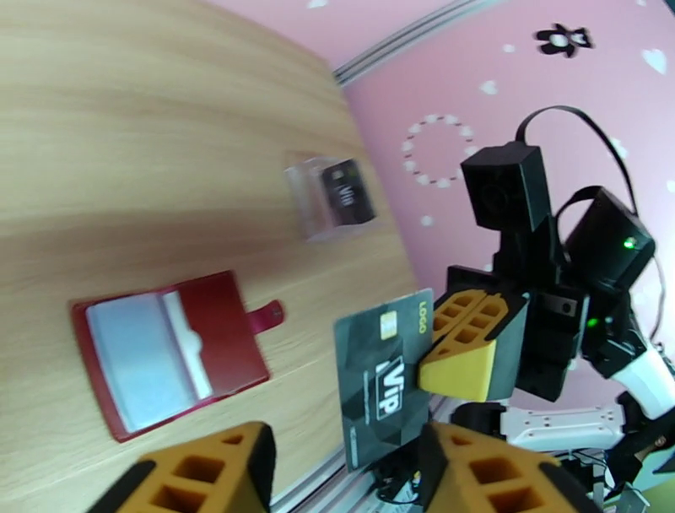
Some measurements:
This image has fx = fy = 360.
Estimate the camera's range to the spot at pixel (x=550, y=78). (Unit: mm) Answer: 566 mm
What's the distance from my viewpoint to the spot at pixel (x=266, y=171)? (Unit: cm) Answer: 43.5 cm
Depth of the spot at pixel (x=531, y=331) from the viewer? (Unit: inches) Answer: 7.4 in
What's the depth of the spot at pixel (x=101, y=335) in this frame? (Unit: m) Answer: 0.204 m
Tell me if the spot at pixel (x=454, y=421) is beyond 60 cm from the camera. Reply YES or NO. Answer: NO
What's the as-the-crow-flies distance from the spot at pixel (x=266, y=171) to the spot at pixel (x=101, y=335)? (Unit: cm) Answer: 29.6 cm
